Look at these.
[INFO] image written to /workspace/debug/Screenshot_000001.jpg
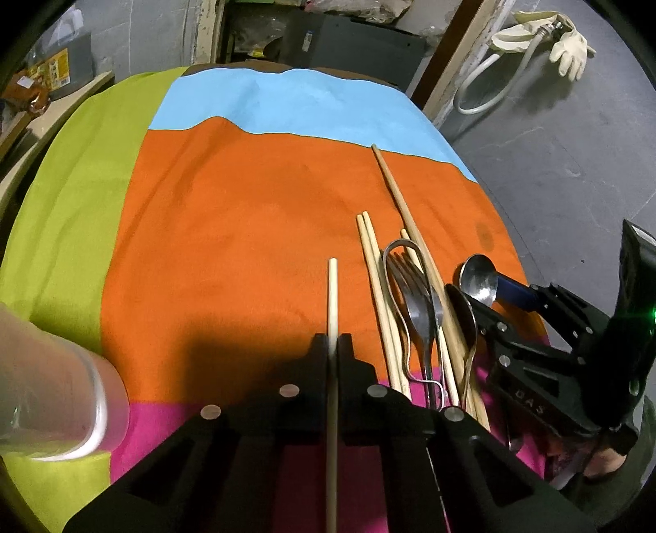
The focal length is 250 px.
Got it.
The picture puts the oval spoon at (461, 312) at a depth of 144 mm.
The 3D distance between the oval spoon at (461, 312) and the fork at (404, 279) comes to 45 mm.
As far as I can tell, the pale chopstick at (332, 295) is 133 mm from the camera.
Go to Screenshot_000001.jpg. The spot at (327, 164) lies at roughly 182 mm from the camera.
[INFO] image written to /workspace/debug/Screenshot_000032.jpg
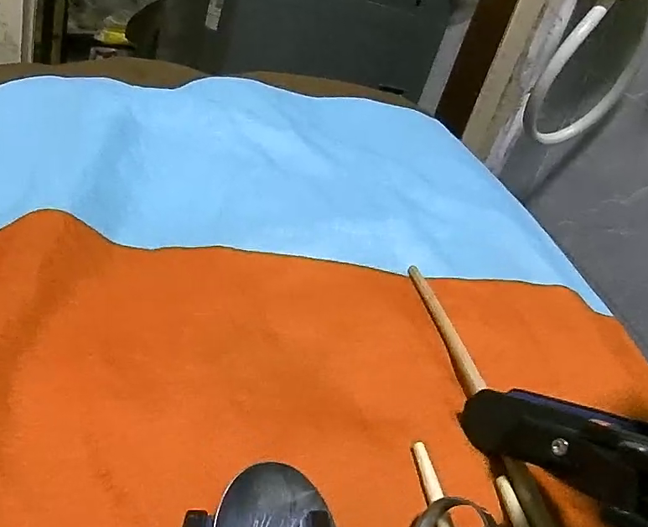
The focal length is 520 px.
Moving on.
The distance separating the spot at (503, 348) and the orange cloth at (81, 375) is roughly 157 mm.
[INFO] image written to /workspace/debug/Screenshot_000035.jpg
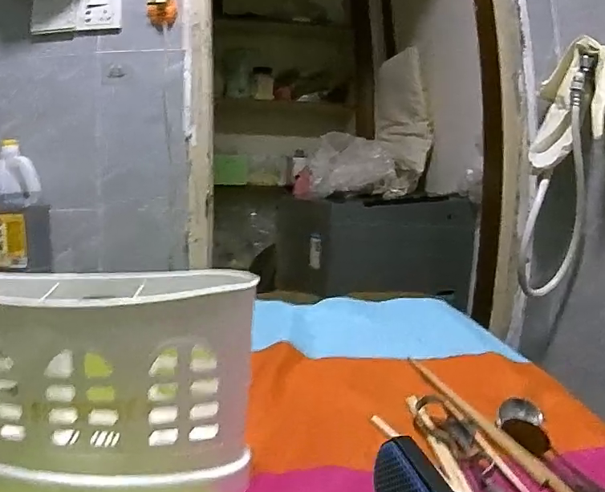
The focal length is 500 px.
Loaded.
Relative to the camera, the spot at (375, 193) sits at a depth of 1463 mm.
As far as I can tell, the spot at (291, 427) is 352 mm from the camera.
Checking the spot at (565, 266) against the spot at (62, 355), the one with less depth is the spot at (62, 355).
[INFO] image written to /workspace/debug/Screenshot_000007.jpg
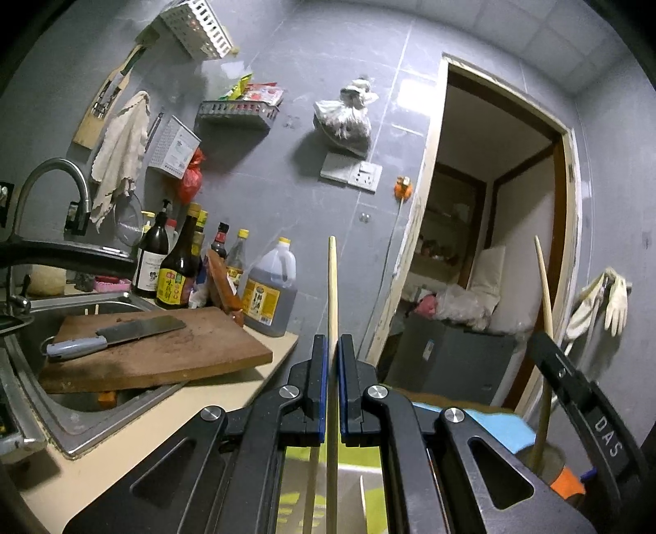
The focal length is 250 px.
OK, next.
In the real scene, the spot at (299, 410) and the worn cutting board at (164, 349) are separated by 342 mm, point to point.
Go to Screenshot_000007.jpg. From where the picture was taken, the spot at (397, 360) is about 1491 mm away.
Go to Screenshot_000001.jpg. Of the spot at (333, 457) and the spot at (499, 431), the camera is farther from the spot at (499, 431).
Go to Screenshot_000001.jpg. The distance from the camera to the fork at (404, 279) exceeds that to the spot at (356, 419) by 75 mm.
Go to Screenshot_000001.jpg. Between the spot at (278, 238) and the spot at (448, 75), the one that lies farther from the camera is the spot at (448, 75).
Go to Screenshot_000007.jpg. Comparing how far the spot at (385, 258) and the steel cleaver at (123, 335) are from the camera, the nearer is the steel cleaver at (123, 335).
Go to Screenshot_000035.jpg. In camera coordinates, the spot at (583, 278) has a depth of 982 mm.
